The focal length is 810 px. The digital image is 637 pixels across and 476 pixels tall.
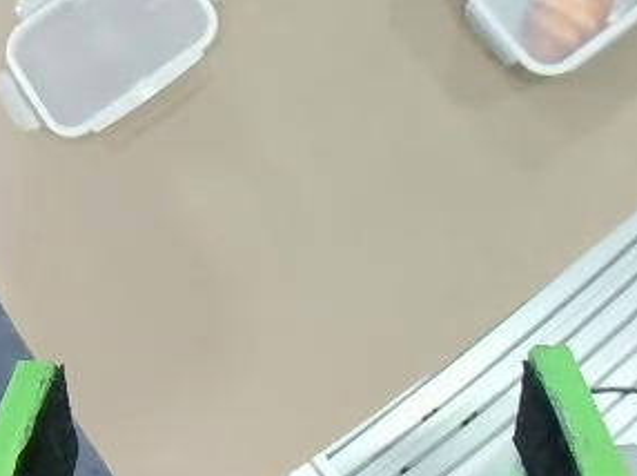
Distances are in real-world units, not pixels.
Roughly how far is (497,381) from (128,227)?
408mm

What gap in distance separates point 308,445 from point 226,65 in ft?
1.133

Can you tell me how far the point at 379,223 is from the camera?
70.1 cm

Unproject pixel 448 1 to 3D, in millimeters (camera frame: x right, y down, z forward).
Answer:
(122, -217, 717)

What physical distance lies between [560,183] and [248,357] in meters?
0.314

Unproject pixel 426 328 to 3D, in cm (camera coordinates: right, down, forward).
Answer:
(9.3, 7.9, 69.3)

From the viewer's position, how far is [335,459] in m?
0.818

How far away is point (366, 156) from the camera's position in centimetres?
70.5

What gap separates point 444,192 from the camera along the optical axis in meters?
0.702

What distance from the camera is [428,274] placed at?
696 millimetres

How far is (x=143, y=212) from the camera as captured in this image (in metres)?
0.704

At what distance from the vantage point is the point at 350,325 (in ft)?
2.277

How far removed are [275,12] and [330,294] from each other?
26.1 centimetres

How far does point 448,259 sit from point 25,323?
15.01 inches

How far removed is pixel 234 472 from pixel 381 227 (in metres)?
0.249

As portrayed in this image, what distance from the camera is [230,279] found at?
27.49 inches

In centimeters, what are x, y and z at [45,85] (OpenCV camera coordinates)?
(-25.3, -13.8, 71.1)

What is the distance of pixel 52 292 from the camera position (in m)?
0.698
